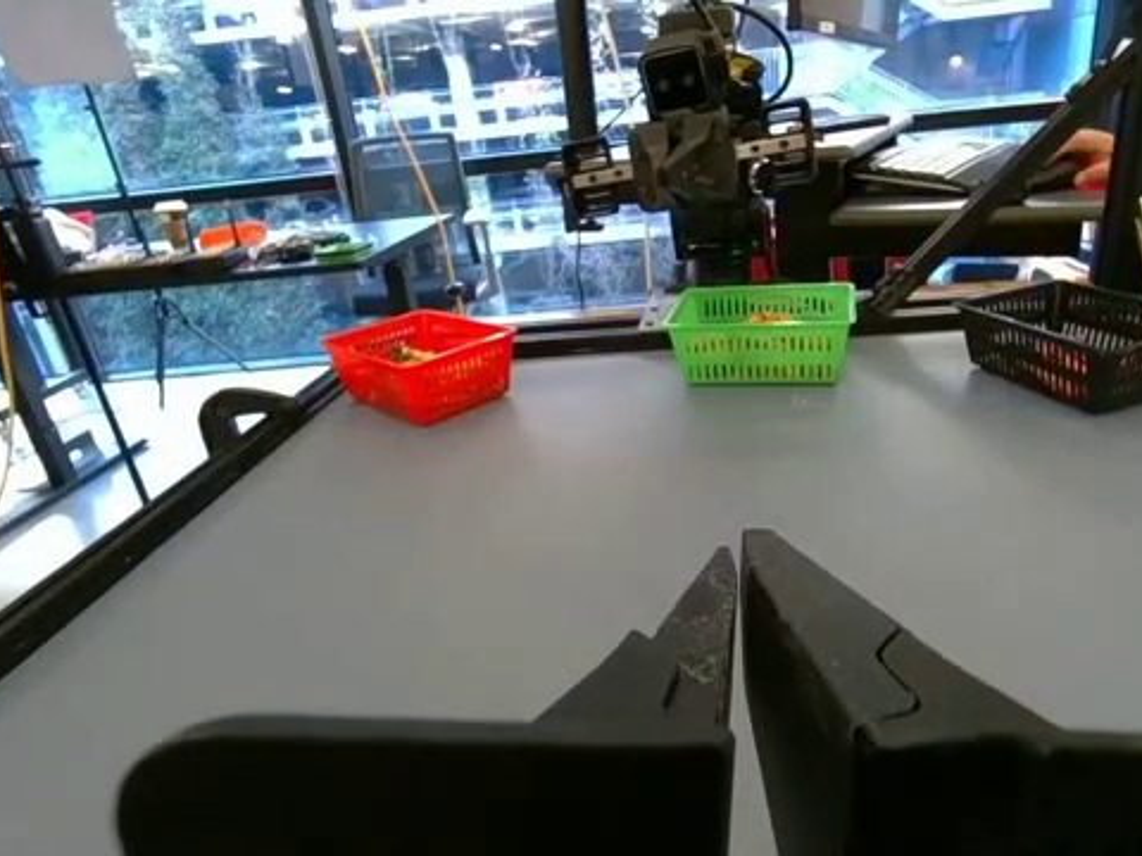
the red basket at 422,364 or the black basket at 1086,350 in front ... the black basket
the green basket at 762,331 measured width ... 14.2 centimetres
